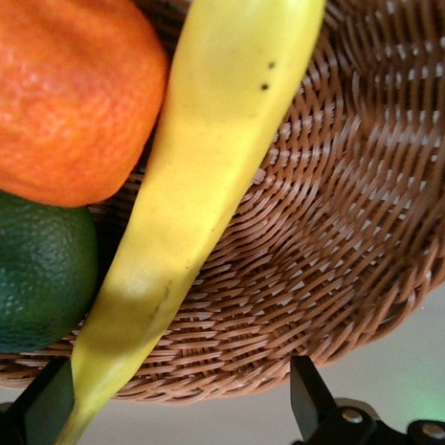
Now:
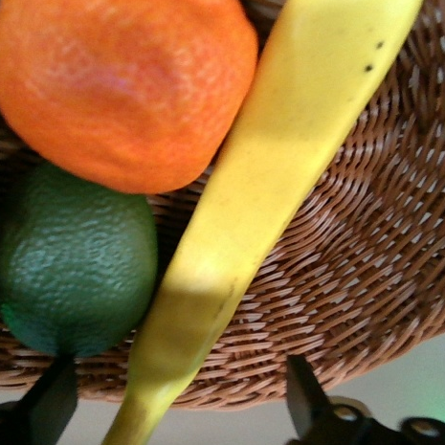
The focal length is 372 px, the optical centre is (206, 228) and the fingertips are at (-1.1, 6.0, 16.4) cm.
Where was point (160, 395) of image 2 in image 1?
[95, 391]
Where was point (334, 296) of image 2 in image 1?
[281, 298]
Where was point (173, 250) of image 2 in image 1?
[114, 251]
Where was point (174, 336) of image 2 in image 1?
[111, 336]
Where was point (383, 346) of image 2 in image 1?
[318, 350]
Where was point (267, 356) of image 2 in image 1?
[213, 354]
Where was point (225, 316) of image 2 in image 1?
[165, 316]
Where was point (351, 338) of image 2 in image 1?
[292, 340]
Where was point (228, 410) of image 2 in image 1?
[173, 404]
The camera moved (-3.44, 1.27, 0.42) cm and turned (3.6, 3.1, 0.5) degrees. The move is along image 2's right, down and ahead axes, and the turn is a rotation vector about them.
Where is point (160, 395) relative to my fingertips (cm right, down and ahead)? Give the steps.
Same point in image 1: (95, 391)
Lens distortion: small
Corrected for the turn = (95, 391) rotated by (-3.6, -3.1, -0.5) degrees = (70, 424)
Parallax in x = 70 - 160 = -90 px
Pixels from centre = 70 - 206 = -136 px
Depth = (focal length · move right - pixels from centre · move ahead) / parallax = (372 · (-3.44) - (-136) · 0.42) / (-90) = (-1279.68 - (-57.12)) / (-90) = -1222.56 / (-90) = 13.6 cm
Right of the camera = (x - centre x) · depth / focal length = (160 - 206) · 13.6 / 372 = -1.7 cm
Down from the camera = (y - centre y) · depth / focal length = (395 - 228) · 13.6 / 372 = 6.1 cm
Offset = (right, down, depth) - fingertips = (-1.7, 6.1, 13.6) - (-1.1, 6.0, 16.4) = (-0.6, 0.1, -2.8) cm
Would the fingertips close on that exact spot? maybe
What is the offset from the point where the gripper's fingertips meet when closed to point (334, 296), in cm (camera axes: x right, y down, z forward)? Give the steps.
Same point in image 1: (281, 298)
Lens distortion: small
Corrected for the turn = (281, 298) rotated by (-3.6, -3.1, -0.5) degrees = (262, 321)
Parallax in x = 262 - 334 = -72 px
Pixels from centre = 262 - 206 = 56 px
Depth = (focal length · move right - pixels from centre · move ahead) / parallax = (372 · (-3.44) - 56 · 0.42) / (-72) = (-1279.68 - 23.52) / (-72) = -1303.2 / (-72) = 18.1 cm
Right of the camera = (x - centre x) · depth / focal length = (334 - 206) · 18.1 / 372 = 6.2 cm
Down from the camera = (y - centre y) · depth / focal length = (296 - 228) · 18.1 / 372 = 3.3 cm
Offset = (right, down, depth) - fingertips = (6.2, 3.3, 18.1) - (-1.1, 6.0, 16.4) = (7.3, -2.7, 1.7) cm
Would the fingertips close on that exact spot? no
